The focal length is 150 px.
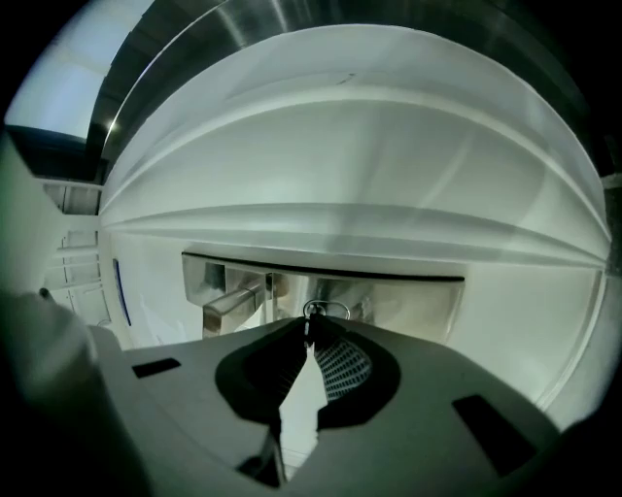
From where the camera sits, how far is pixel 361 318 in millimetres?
112

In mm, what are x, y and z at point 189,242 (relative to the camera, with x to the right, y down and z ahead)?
(-158, -6, 158)

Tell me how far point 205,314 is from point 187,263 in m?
0.100

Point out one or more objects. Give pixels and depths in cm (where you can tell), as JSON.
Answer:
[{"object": "lock plate", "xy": [413, 303], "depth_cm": 10.1}, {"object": "key", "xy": [313, 310]}]

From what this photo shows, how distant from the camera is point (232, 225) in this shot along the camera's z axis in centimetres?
10.5

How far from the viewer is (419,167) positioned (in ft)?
0.205

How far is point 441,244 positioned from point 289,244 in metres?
0.099

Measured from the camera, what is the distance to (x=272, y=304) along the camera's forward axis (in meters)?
0.128

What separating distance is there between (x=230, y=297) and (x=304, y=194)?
0.102 meters

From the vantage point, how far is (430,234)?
0.073 metres

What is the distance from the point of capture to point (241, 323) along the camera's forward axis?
0.124m

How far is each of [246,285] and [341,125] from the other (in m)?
0.149

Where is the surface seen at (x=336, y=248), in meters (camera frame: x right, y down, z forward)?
(0.016, 0.001, 0.091)

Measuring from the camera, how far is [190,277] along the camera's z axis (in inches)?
6.45

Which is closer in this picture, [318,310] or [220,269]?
[318,310]

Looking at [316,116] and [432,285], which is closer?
[316,116]

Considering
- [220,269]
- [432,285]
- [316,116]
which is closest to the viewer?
[316,116]

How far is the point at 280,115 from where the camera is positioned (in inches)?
2.79
